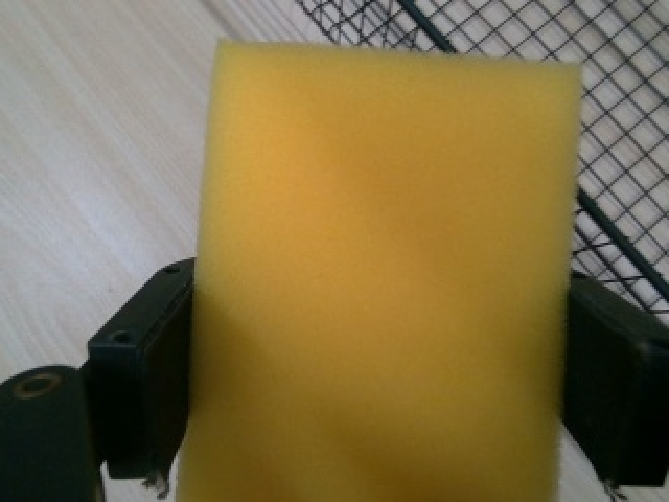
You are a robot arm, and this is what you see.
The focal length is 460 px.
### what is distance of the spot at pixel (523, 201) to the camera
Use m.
It's about 0.081 m away.

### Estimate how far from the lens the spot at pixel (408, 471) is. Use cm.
Roughly 8.0 cm from the viewpoint.

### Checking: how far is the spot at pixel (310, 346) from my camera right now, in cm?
Its depth is about 7.9 cm.

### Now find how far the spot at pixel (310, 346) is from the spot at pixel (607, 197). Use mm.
Just about 191 mm.

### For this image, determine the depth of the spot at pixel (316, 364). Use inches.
It's about 3.1 in away.

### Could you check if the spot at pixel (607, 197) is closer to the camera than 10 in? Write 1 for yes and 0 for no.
1

